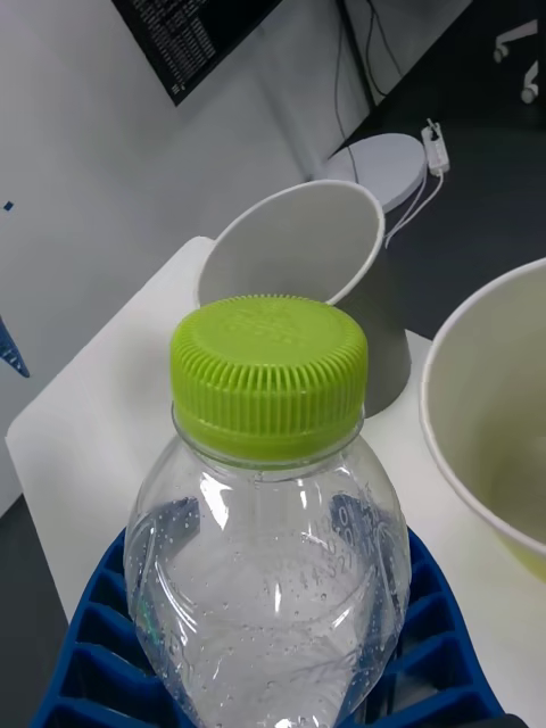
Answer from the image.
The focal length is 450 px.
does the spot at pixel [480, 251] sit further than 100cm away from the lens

yes

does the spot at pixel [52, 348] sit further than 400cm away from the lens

no

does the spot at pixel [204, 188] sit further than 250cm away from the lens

no

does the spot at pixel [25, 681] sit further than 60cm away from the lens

yes

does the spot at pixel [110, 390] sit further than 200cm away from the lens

no

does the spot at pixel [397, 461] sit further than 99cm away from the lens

no

